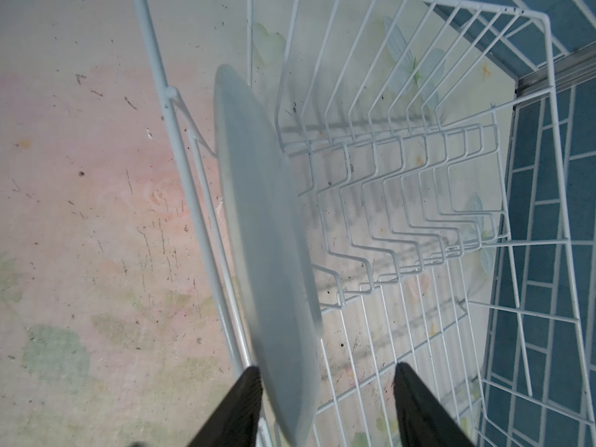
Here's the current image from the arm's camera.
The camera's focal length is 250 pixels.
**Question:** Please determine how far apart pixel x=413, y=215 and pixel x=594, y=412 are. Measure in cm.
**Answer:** Roughly 33 cm

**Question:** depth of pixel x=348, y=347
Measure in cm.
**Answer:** Roughly 26 cm

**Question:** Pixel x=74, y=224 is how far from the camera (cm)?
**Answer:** Roughly 20 cm

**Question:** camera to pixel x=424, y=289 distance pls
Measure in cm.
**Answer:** Roughly 31 cm

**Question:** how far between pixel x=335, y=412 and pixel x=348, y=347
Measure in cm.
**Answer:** Roughly 6 cm

